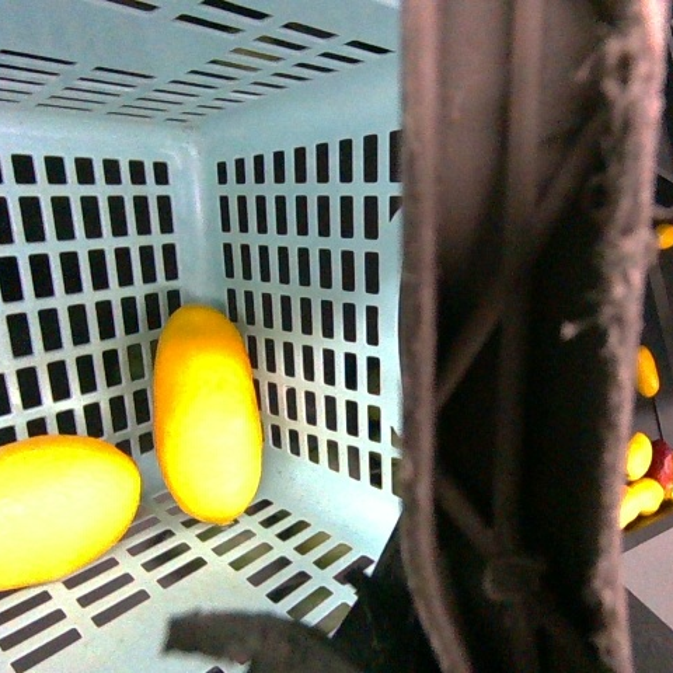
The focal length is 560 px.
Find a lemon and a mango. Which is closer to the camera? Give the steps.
Lemon: pixel (42, 509), depth ≈ 23.4 cm
Mango: pixel (206, 412), depth ≈ 27.5 cm
Depths: 23.4 < 27.5
Answer: lemon
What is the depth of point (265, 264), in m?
0.30
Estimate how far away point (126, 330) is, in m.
0.30
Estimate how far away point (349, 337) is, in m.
0.28
